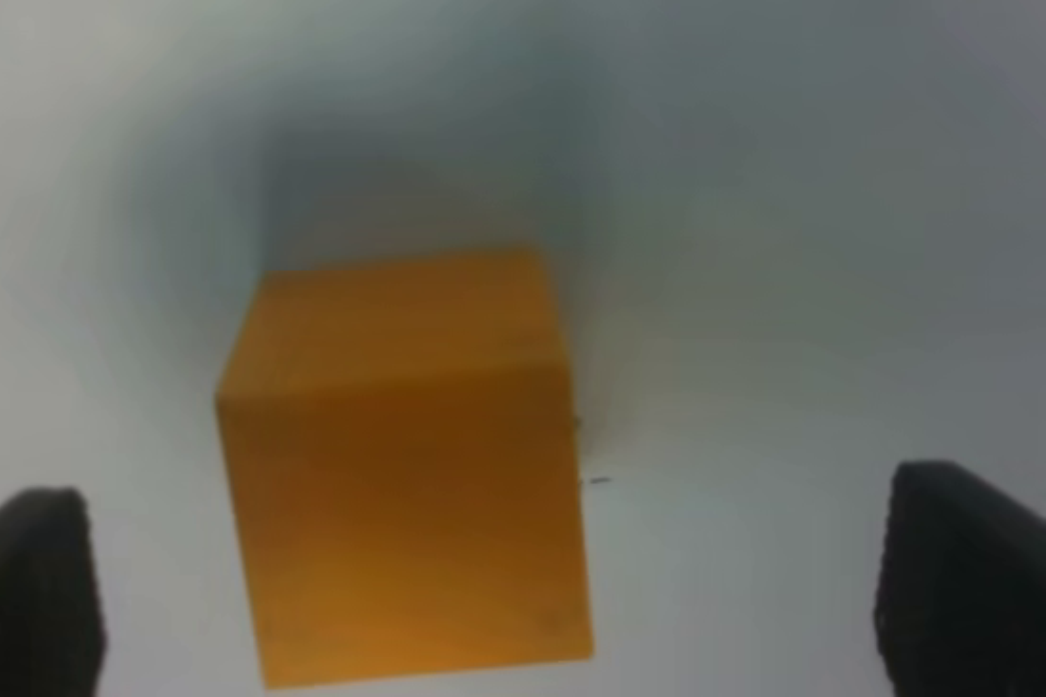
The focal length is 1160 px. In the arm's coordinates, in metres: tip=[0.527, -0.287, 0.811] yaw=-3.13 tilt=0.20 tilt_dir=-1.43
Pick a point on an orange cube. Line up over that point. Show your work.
Orange cube: at (395, 393)
Where the gripper would land: (464, 530)
Error right in the picture: about -0.008 m
Error up in the picture: about 0.015 m
Picture right, in the arm's axes = (cos(yaw), sin(yaw)) = (cos(-3.13), sin(-3.13)) = (-1.000, -0.012)
Picture up, in the arm's axes = (-sin(yaw), cos(yaw)) = (0.012, -1.000)
Move = error right * picture right + error up * picture up = -0.008 * (-1.000, -0.012) + 0.015 * (0.012, -1.000) = (0.008, -0.015) m
Target = tip + move = (0.527, -0.287) + (0.008, -0.015) = (0.535, -0.302) m
Distance to move = sqrt(0.008^2 + (-0.015)^2) = 0.017 m
Lined up to begin with (within 0.02 m)? 0.017 < 0.02, so yes
